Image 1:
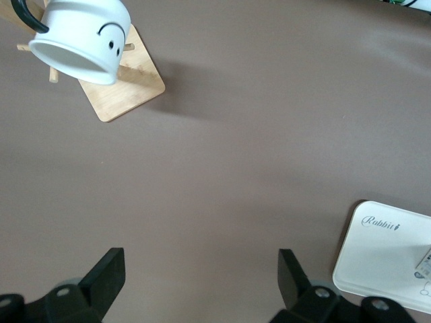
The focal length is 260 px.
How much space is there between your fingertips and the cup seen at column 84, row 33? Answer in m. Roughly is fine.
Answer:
0.26 m.
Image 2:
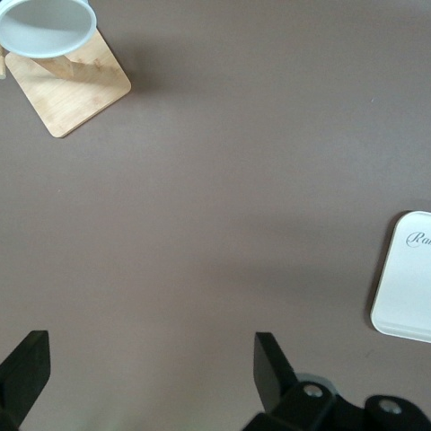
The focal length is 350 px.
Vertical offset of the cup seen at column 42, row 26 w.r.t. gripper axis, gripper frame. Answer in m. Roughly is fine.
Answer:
Up by 0.23 m.
